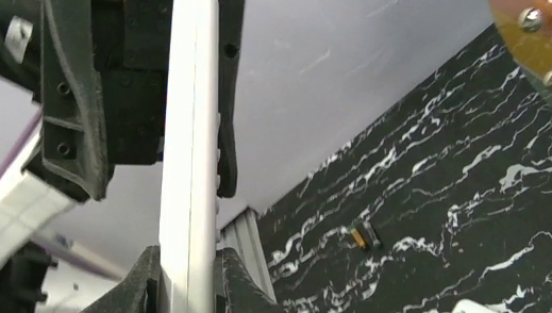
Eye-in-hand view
closer to camera (the spot at (546, 168) vs the spot at (202, 134)) = the spot at (202, 134)
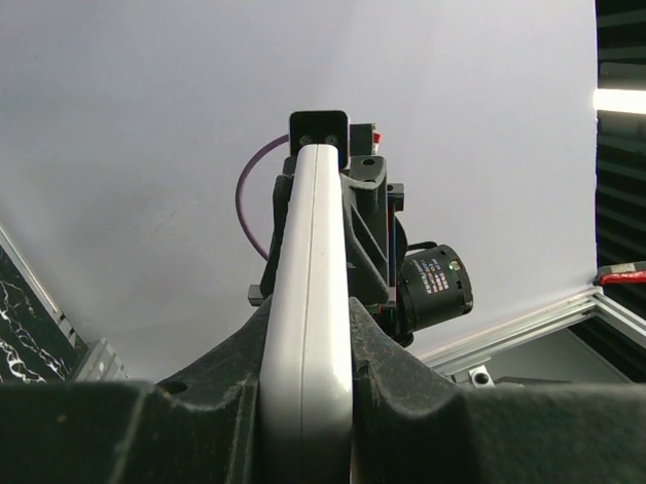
closer to camera (the spot at (625, 40) vs the spot at (422, 120)) = the spot at (422, 120)
